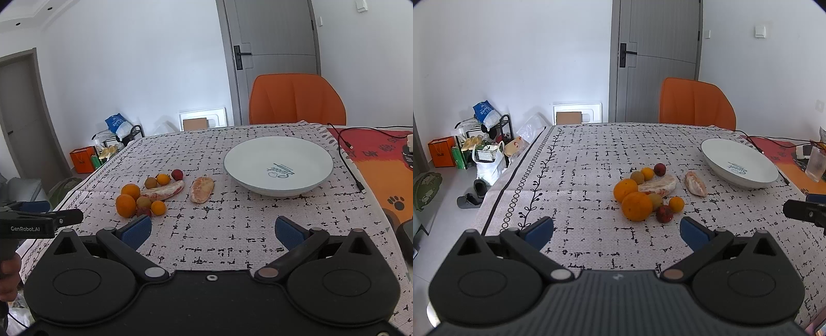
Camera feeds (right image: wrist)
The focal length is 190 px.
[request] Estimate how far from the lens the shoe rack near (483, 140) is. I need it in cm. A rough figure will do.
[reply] 153
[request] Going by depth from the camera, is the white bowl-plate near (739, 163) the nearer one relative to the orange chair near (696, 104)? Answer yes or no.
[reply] yes
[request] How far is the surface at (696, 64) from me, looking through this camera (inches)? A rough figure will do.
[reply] 61
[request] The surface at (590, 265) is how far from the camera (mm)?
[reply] 199
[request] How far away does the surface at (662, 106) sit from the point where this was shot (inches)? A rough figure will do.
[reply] 31
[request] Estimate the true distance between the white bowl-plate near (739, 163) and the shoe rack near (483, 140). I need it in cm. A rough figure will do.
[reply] 199
